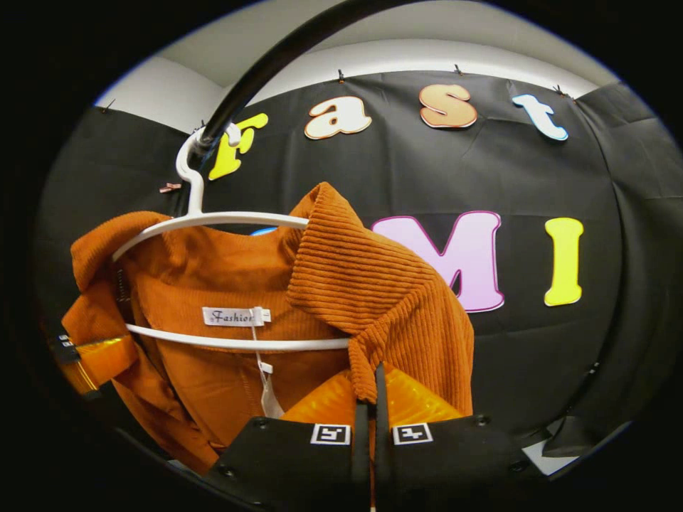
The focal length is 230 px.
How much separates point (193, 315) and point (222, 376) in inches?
2.37

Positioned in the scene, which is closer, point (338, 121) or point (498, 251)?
point (498, 251)

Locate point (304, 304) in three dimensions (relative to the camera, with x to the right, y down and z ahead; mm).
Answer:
(-20, 29, 118)

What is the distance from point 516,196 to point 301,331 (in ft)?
2.221

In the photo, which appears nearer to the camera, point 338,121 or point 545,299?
point 545,299

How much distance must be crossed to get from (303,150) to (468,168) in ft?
1.710

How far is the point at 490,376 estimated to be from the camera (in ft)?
1.565

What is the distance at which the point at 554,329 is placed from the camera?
42.9 centimetres

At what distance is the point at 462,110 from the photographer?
0.546 m

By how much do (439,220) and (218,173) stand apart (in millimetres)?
828

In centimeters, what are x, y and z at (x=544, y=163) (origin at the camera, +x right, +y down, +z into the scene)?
(64.9, -36.2, 46.0)

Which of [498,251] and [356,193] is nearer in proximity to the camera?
[498,251]

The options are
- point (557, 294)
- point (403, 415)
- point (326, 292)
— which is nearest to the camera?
point (403, 415)

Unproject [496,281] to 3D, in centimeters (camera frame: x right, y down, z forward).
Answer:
(40.6, 7.5, 49.9)

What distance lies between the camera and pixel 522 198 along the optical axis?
486 mm

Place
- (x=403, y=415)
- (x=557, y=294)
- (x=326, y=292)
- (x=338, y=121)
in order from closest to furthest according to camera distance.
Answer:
(x=403, y=415) → (x=326, y=292) → (x=557, y=294) → (x=338, y=121)

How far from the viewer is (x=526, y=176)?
484 millimetres

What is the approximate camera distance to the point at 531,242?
47.3 centimetres

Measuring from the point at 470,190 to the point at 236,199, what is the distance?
752 mm

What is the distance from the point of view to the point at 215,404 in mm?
129

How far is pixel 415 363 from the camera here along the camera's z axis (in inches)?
4.72

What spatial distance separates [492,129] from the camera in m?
0.516

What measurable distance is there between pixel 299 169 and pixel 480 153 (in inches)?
22.29
